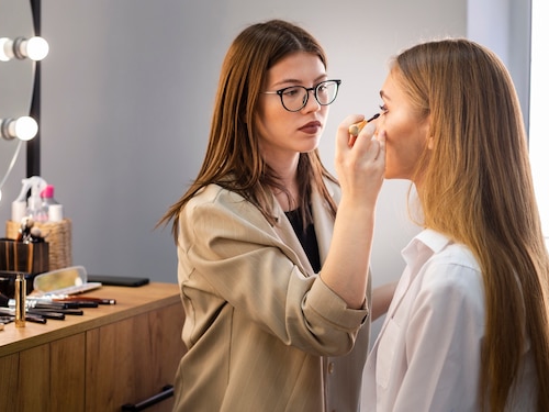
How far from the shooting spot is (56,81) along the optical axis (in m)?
2.38

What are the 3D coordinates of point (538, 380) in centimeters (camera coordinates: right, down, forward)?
(34, 23, 107)

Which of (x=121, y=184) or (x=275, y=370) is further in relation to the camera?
(x=121, y=184)

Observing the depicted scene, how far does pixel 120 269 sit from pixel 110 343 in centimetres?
78

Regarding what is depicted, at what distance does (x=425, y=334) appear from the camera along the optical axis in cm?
103

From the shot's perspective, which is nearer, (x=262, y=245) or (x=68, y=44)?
(x=262, y=245)

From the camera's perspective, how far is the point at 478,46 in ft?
3.82

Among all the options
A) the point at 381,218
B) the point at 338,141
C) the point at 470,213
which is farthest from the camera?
the point at 381,218

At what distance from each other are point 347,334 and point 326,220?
327 mm

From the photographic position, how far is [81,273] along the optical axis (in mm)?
1844

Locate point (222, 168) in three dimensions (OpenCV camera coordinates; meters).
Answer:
(-0.10, -0.07, 1.51)

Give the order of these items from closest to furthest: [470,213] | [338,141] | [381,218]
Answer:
[470,213] → [338,141] → [381,218]

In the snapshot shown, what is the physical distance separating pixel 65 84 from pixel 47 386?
118 centimetres

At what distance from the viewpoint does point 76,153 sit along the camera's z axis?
238cm

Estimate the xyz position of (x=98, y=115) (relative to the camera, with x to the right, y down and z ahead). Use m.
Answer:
(-0.51, -0.26, 2.35)

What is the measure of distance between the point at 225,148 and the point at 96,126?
950mm

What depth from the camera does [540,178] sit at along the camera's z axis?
2.17m

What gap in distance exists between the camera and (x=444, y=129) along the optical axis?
1.14 m

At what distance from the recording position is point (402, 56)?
123 cm

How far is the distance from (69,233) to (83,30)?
69cm

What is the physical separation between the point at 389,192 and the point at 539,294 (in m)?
0.96

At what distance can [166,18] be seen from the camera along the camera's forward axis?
2257 mm

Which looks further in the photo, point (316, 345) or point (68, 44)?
point (68, 44)
